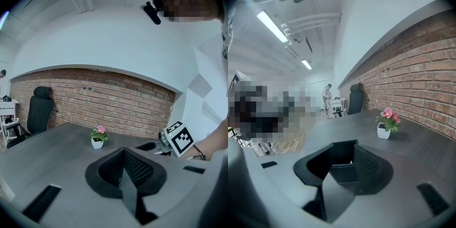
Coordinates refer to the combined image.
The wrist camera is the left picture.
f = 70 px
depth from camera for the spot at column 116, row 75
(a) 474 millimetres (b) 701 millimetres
b
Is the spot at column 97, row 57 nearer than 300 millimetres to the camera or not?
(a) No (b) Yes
a
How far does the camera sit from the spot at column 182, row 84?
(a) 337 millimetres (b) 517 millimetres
b
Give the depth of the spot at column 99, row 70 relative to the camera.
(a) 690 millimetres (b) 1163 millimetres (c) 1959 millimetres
a
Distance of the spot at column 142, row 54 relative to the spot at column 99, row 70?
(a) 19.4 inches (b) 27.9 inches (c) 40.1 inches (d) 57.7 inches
a
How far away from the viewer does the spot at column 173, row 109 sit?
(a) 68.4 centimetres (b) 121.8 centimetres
a
